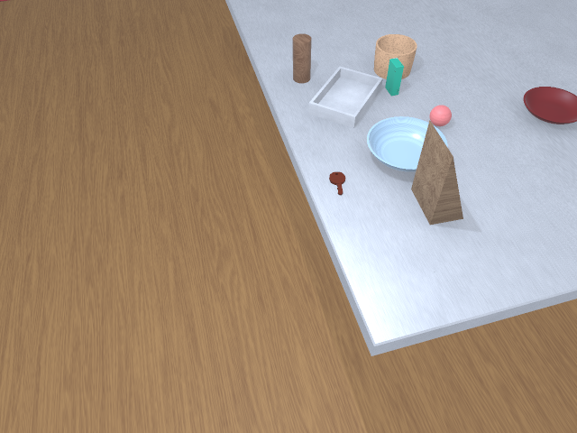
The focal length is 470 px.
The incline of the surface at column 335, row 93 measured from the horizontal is 0 deg.
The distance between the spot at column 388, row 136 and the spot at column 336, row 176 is 118 mm.
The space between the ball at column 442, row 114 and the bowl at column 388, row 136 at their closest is 26 mm.
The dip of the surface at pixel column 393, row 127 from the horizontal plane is 49 deg.
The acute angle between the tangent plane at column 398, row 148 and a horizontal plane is 0 deg.
